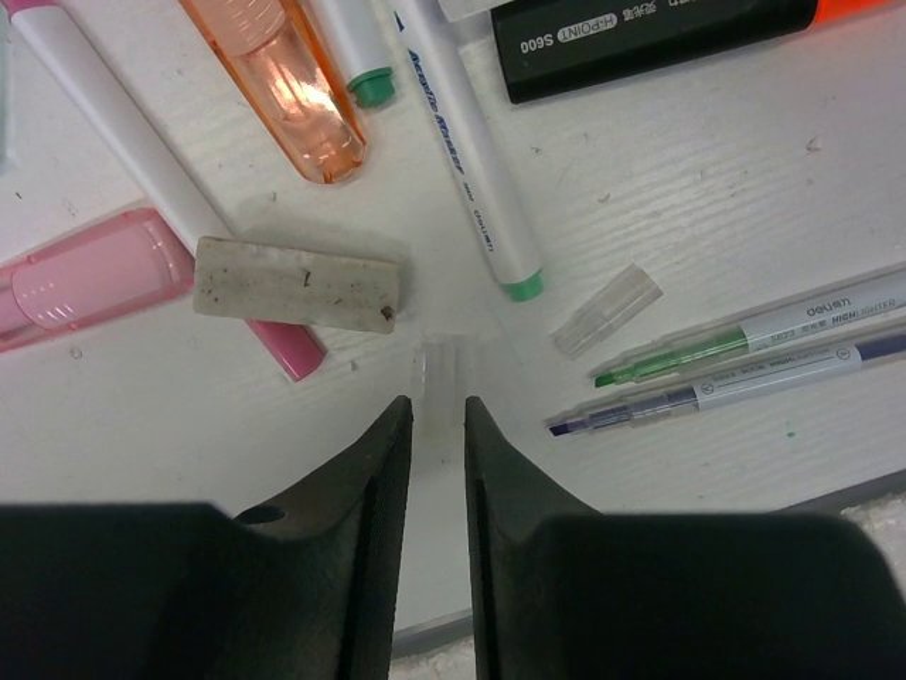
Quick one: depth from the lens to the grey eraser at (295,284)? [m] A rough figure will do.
Relative to the camera, the grey eraser at (295,284) sits at a depth of 0.15 meters.
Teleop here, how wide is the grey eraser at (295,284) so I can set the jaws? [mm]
Measured across, the grey eraser at (295,284) comes to 20 millimeters.
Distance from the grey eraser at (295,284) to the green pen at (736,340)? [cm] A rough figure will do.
The actual distance between the green pen at (736,340) and the grey eraser at (295,284) is close to 13 centimeters.
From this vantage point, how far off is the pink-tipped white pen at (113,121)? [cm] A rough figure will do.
Relative to the camera, the pink-tipped white pen at (113,121) sits at a depth of 15 centimeters.
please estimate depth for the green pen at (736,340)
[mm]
From the viewpoint of this photo, the green pen at (736,340) is 162 millimeters away.
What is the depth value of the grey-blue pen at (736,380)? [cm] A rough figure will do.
The range from the camera to the grey-blue pen at (736,380) is 17 centimeters.
